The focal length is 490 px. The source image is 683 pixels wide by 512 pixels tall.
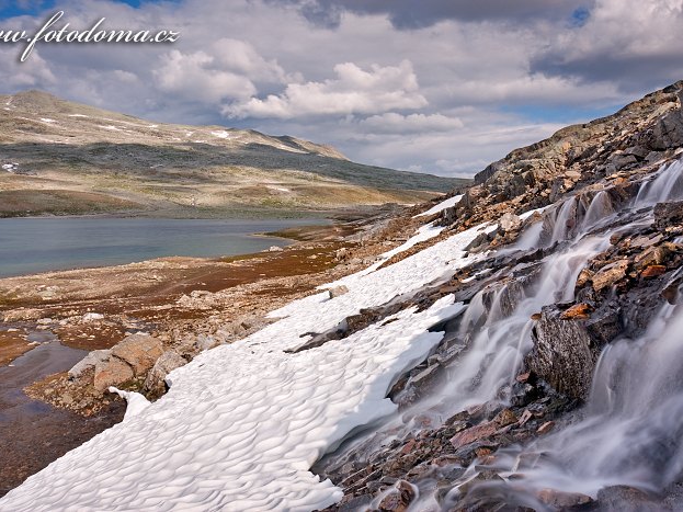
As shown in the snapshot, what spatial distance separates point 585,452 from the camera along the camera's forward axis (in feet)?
18.5

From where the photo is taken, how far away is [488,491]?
5151 mm

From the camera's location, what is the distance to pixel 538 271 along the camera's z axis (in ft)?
33.9

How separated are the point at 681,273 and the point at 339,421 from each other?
589cm

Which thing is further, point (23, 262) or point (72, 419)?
point (23, 262)

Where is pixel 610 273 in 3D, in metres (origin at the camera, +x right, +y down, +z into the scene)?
(4.13, 0.27, 7.58)

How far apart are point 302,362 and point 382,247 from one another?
30982mm

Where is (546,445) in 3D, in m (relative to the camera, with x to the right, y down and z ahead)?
(2.48, 2.30, 5.95)

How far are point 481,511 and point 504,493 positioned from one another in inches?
14.0

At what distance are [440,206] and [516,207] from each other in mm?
28433

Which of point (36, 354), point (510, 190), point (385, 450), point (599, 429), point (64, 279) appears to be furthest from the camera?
point (64, 279)

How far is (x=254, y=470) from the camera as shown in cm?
805

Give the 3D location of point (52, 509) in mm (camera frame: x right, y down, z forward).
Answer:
(-5259, 4602, 8704)

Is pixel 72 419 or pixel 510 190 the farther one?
pixel 510 190

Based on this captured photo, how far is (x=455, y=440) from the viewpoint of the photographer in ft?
22.1

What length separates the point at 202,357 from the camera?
56.2 feet

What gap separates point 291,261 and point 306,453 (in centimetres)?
4331

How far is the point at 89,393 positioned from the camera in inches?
660

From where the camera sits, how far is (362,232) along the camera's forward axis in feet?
231

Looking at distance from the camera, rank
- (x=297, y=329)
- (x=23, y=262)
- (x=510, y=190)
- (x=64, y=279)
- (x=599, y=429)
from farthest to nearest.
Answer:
(x=23, y=262)
(x=64, y=279)
(x=510, y=190)
(x=297, y=329)
(x=599, y=429)

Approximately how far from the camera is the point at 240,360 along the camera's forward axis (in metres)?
15.3

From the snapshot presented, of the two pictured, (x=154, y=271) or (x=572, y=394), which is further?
(x=154, y=271)

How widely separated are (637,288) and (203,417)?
9.14 metres
